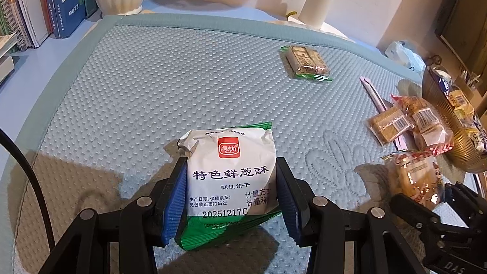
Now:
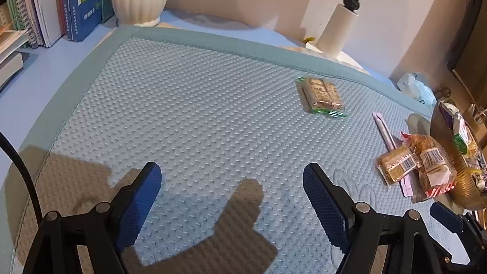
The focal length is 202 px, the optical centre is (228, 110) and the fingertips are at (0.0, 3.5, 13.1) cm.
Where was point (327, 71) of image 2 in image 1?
[311, 40]
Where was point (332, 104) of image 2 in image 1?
[316, 69]
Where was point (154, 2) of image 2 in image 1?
out of view
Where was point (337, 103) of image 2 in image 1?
[321, 67]
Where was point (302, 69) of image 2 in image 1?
[284, 39]
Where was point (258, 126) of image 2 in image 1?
[242, 92]
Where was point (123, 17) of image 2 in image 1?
[106, 9]
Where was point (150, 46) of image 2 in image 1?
[133, 31]
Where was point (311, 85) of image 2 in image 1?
[293, 52]
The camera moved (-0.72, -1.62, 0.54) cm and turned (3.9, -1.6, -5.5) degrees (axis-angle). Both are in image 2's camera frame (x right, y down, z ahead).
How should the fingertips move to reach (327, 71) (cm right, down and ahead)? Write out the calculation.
Same point in image 1: (311, 40)
Lens distortion: too large to triangulate
Depth: about 27.5 cm
Right of the camera: about 14.9 cm
Down from the camera: about -5.8 cm
From the fingertips = (right, down, depth) - fingertips = (14.9, -5.8, 27.5) - (0.0, 3.5, 13.1) = (14.9, -9.3, 14.4) cm
Between the fingers? no
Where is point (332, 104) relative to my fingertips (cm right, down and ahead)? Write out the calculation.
Same point in image 1: (316, 69)
Lens distortion: too large to triangulate
Depth: about 21.4 cm
Right of the camera: about 12.1 cm
Down from the camera: about -0.7 cm
From the fingertips = (right, down, depth) - fingertips = (12.1, -0.7, 21.4) - (0.0, 3.5, 13.1) = (12.1, -4.2, 8.3) cm
Between the fingers? no
